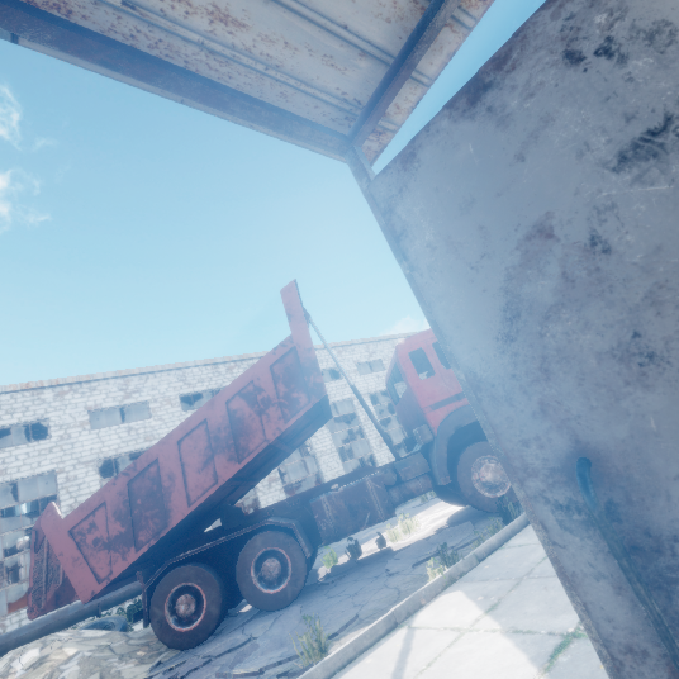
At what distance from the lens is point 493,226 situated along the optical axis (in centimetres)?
95

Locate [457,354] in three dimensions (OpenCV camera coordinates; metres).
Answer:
(0.29, 0.04, 1.02)

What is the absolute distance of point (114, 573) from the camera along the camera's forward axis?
279 inches

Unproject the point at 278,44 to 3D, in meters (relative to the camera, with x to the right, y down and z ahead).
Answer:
(-0.24, -1.16, 1.57)

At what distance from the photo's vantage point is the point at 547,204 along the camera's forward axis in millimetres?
876

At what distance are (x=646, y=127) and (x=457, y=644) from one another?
4.06 meters

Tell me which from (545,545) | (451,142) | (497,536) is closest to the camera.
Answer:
(451,142)

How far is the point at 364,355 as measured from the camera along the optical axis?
32.6 m

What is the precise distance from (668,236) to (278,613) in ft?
26.1

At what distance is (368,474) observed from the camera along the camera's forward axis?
8346 millimetres

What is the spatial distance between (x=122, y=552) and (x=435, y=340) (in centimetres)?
709

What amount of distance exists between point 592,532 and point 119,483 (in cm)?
850

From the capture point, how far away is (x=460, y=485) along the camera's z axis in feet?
25.0

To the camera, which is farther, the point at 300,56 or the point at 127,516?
the point at 127,516

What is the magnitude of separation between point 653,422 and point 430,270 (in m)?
0.57

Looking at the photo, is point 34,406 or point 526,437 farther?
point 34,406

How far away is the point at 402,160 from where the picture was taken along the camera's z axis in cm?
112

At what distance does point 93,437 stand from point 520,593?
21357 millimetres

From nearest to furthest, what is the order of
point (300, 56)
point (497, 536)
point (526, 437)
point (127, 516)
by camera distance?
point (526, 437)
point (300, 56)
point (497, 536)
point (127, 516)

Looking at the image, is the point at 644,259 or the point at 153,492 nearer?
the point at 644,259

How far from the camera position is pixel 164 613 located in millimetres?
7041

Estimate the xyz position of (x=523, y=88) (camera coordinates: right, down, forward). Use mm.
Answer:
(411, -562, 903)

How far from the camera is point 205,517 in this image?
887 cm
